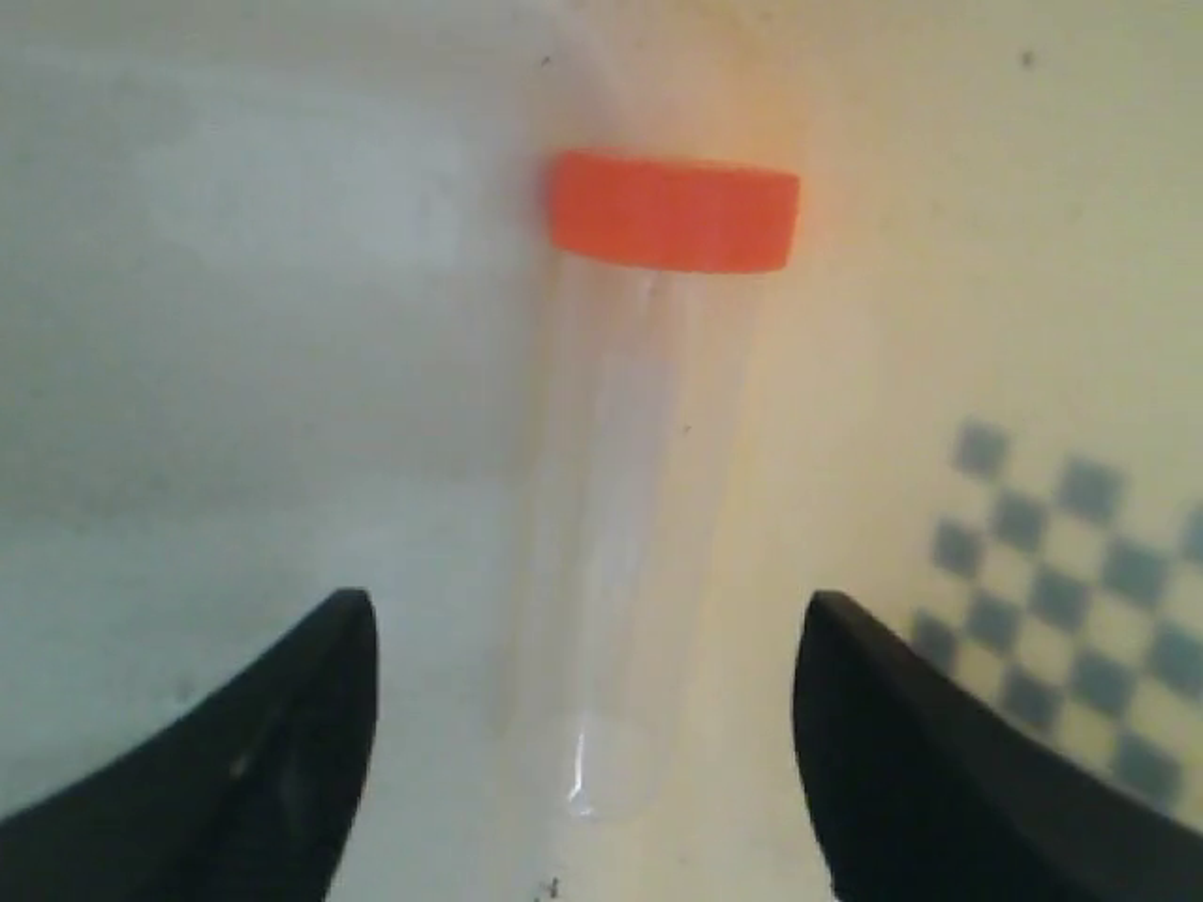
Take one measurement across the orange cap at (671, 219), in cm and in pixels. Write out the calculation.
Actual size ≈ 1.4 cm
Opposite edges: (667, 268), (677, 160)
Apparent size = √((677 - 667)² + (268 - 160)²) = 108 px
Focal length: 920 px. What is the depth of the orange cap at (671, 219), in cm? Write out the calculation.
Distance = focal length · actual size / apparent size = 920 · 1.4 / 108 = 11.9 cm
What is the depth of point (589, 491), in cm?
15.9
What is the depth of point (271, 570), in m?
0.135
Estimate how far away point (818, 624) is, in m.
0.110
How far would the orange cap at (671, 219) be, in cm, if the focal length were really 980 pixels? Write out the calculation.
Distance = focal length · actual size / apparent size = 980 · 1.4 / 108 = 12.7 cm
